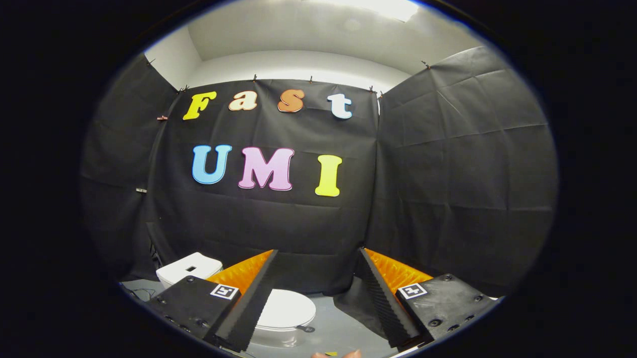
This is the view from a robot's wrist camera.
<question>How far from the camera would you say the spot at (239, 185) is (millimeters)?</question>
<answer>About 1015 millimeters from the camera.</answer>
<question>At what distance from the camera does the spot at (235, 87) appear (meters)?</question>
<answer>I'd estimate 1.098 meters.</answer>
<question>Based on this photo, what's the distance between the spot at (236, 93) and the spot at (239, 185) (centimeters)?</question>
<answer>It comes to 94.0 centimeters.</answer>
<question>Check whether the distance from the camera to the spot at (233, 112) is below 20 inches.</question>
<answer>No</answer>
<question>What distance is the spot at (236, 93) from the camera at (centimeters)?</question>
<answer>The camera is 109.3 centimeters from the spot at (236, 93).</answer>
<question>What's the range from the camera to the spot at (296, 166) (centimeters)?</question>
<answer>Somewhere near 108.4 centimeters.</answer>
